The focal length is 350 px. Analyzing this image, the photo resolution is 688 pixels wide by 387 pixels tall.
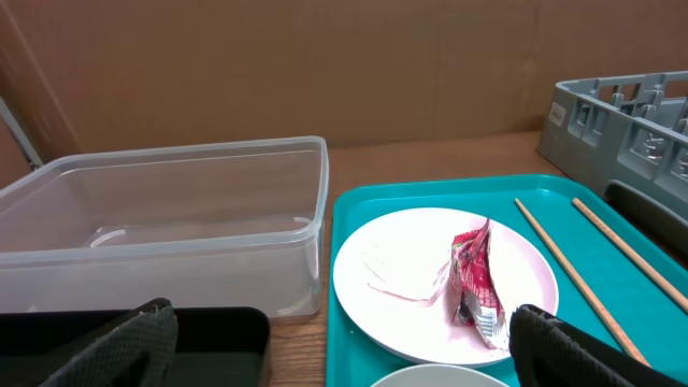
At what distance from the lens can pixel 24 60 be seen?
538mm

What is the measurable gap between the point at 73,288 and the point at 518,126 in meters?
0.638

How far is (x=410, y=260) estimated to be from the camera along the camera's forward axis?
0.339 metres

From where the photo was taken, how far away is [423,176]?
49.7 cm

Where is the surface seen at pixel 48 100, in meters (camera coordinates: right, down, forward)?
(-0.488, -0.156, 0.569)

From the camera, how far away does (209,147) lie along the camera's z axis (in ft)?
1.282

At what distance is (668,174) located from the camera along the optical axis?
1.101 ft

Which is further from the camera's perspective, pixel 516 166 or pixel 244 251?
pixel 516 166

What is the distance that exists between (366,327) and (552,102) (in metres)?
0.439

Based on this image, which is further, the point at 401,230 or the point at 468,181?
the point at 468,181

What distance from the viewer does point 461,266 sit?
11.57 inches

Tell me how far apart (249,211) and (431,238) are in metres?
0.216

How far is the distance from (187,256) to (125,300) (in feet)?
0.256

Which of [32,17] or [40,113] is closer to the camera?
[32,17]

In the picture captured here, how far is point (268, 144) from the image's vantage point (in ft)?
1.268

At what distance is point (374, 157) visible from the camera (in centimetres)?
56.1

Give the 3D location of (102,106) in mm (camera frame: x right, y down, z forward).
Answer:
(-400, -145, 571)
